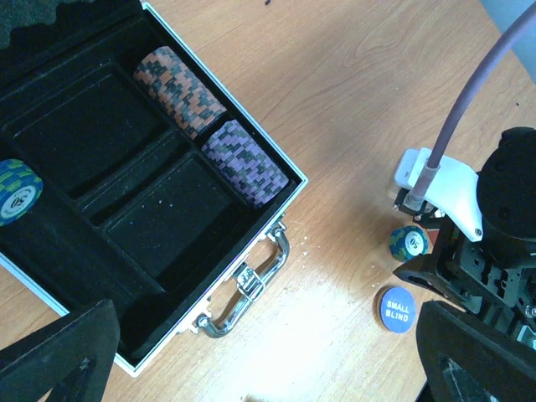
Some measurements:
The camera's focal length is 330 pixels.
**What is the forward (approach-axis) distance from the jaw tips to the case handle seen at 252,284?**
146 millimeters

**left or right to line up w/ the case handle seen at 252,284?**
Left

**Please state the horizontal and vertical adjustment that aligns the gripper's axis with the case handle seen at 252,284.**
Left: 12 millimeters / down: 104 millimeters

